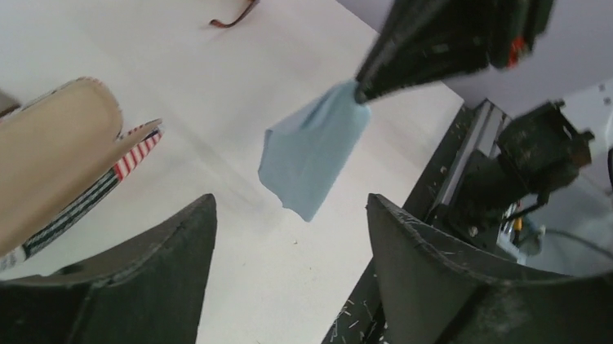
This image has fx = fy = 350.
the light blue cloth @ column 312, row 139 lateral side relative to the gripper ... Right
TCP approach offset of the light blue cloth @ column 312, row 139 ... 88 mm
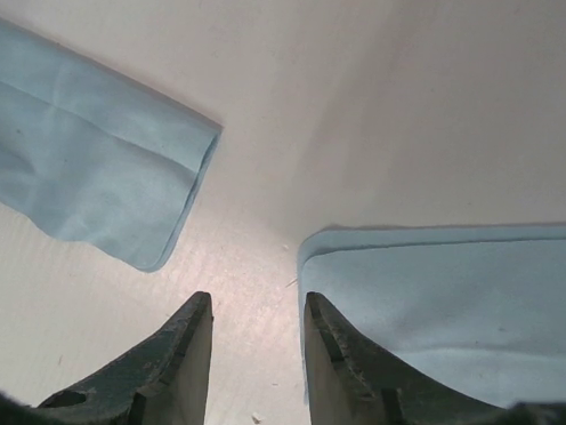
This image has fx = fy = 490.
the light blue cloth @ column 42, row 129 lateral side relative to the gripper ... Left
TCP approach offset of the light blue cloth @ column 42, row 129 ... 83 mm
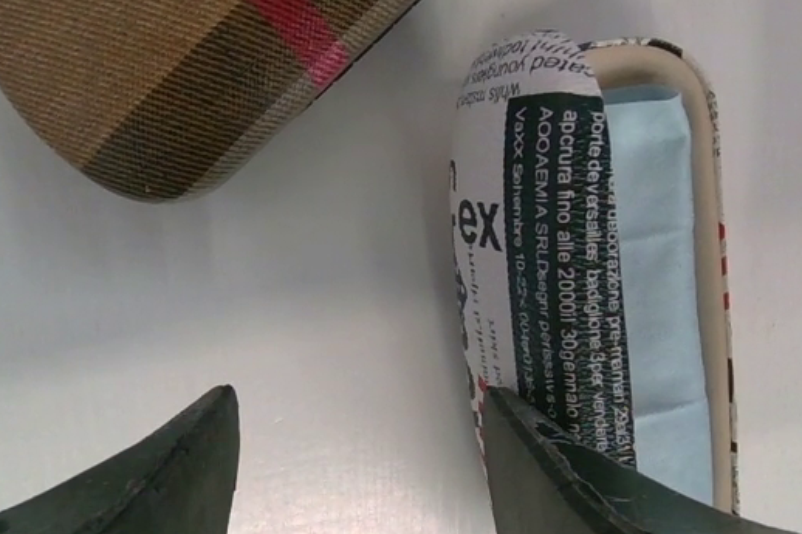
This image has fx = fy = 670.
the light blue cloth @ column 680, row 443 lateral side relative to the gripper ... Right
TCP approach offset of the plaid case @ column 164, row 48 ... 41 mm
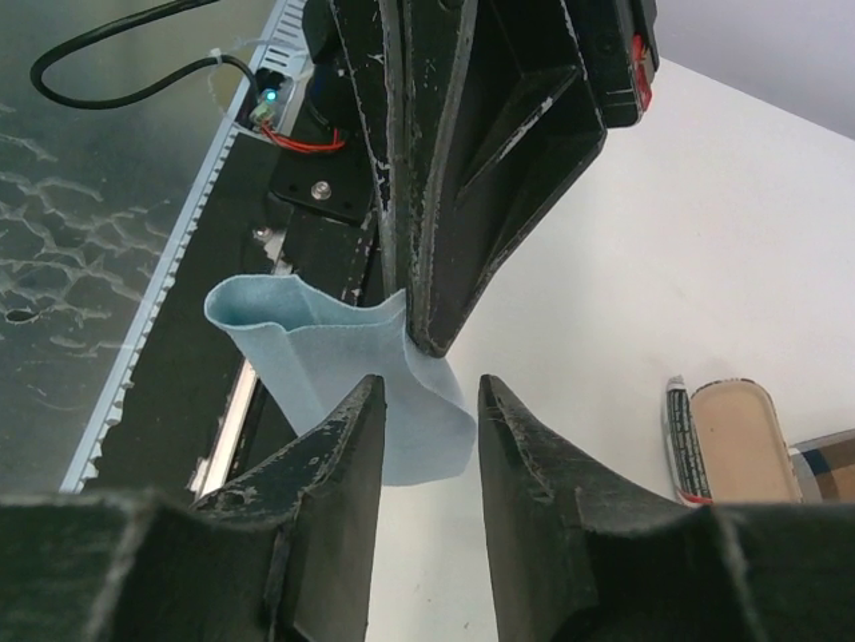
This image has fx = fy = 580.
the light blue cloth @ column 313, row 341 lateral side relative to the gripper ... Left
